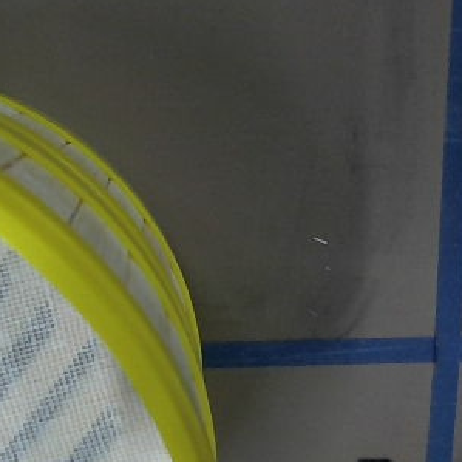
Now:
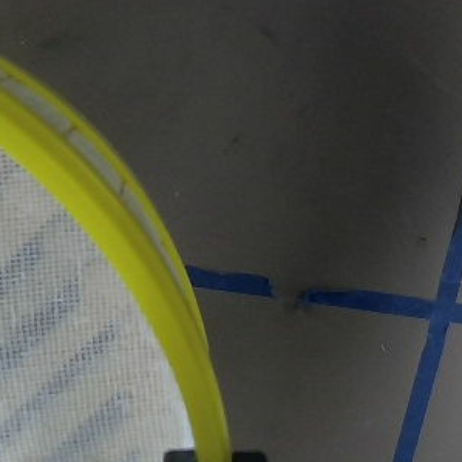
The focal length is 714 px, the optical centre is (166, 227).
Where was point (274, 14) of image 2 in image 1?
out of view
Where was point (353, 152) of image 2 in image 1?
out of view
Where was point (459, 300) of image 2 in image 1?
out of view
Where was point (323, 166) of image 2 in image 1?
out of view
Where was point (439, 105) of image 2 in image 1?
out of view
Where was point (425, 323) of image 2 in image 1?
out of view
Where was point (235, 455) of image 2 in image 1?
on the gripper
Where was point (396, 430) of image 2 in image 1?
out of view
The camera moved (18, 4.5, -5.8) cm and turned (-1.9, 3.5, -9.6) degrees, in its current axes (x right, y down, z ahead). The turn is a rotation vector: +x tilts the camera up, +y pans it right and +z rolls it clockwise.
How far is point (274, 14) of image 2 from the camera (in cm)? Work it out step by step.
Same point in image 1: out of view, so can't triangulate
Estimated depth ≈ 30.6 cm
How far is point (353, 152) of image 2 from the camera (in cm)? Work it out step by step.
Same point in image 1: out of view, so can't triangulate
Estimated depth ≈ 32.2 cm
